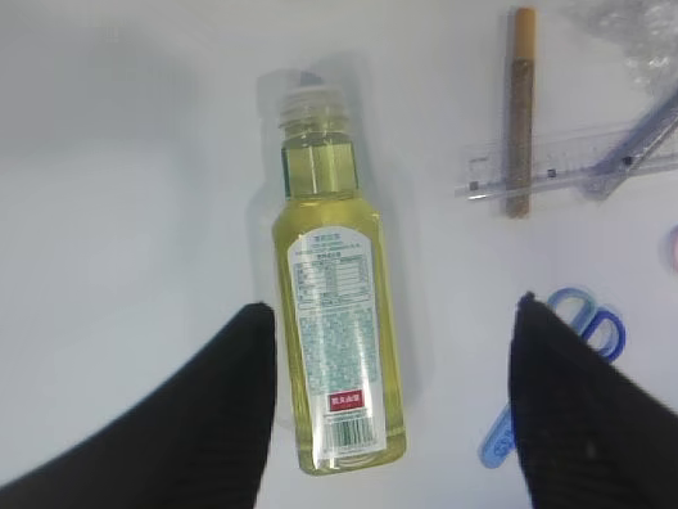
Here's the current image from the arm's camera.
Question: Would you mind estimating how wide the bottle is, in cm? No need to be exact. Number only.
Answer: 6

